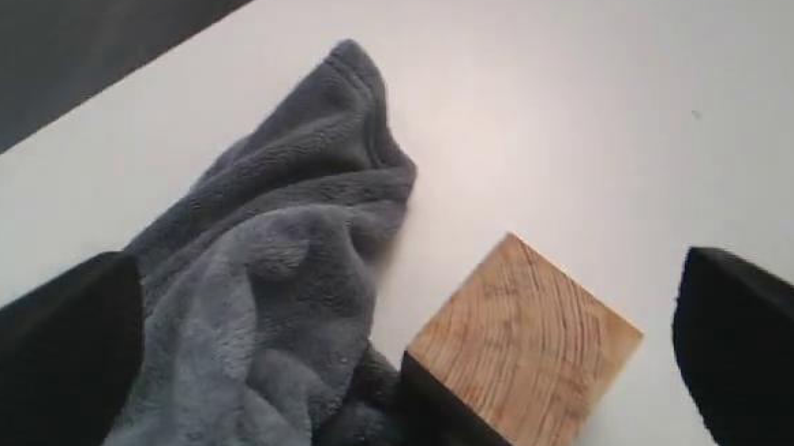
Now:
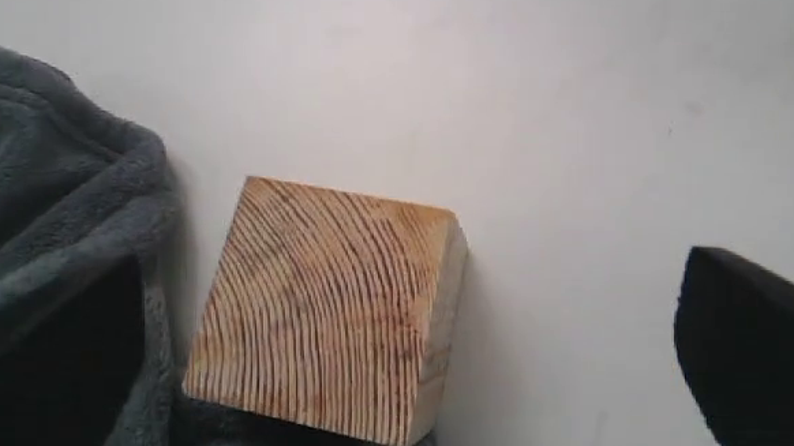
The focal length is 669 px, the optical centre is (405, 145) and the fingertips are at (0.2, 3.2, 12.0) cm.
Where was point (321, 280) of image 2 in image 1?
[533, 330]
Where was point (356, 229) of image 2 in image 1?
[572, 311]
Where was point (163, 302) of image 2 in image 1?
[374, 278]
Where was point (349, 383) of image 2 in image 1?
[525, 410]
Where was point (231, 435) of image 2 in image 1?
[377, 404]
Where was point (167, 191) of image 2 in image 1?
[404, 207]
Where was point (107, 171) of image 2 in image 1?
[381, 171]
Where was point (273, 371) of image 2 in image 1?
[475, 371]
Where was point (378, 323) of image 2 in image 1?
[562, 382]
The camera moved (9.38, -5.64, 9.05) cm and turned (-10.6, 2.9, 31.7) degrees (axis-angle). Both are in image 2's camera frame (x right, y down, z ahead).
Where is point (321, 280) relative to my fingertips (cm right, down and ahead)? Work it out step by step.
In image 1: (533, 330)
Lens distortion: small
With the camera's turn undone = (533, 330) rotated by (10.6, -2.9, -31.7) degrees = (540, 125)
Parallax in x = 540 - 321 = 219 px
Pixels from centre = 540 - 405 = 135 px
Depth = (focal length · move right - pixels from centre · move ahead) / parallax = (669 · 9.38 - 135 · 9.05) / 219 = (6275.22 - 1221.75) / 219 = 5053.47 / 219 = 23.1 cm
Right of the camera = (x - centre x) · depth / focal length = (321 - 405) · 23.1 / 669 = -2.9 cm
Down from the camera = (y - centre y) · depth / focal length = (280 - 145) · 23.1 / 669 = 4.7 cm
Offset = (right, down, depth) - fingertips = (-2.9, 4.7, 23.1) - (0.2, 3.2, 12.0) = (-3.1, 1.5, 11.1) cm
Between the fingers? no
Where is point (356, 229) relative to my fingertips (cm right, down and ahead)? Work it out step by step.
In image 1: (572, 311)
Lens distortion: small
With the camera's turn undone = (572, 311) rotated by (10.6, -2.9, -31.7) degrees = (563, 89)
Parallax in x = 563 - 356 = 207 px
Pixels from centre = 563 - 405 = 158 px
Depth = (focal length · move right - pixels from centre · move ahead) / parallax = (669 · 9.38 - 158 · 9.05) / 207 = (6275.22 - 1429.9) / 207 = 4845.32 / 207 = 23.4 cm
Right of the camera = (x - centre x) · depth / focal length = (356 - 405) · 23.4 / 669 = -1.7 cm
Down from the camera = (y - centre y) · depth / focal length = (229 - 145) · 23.4 / 669 = 2.9 cm
Offset = (right, down, depth) - fingertips = (-1.7, 2.9, 23.4) - (0.2, 3.2, 12.0) = (-1.9, -0.3, 11.4) cm
Between the fingers? no
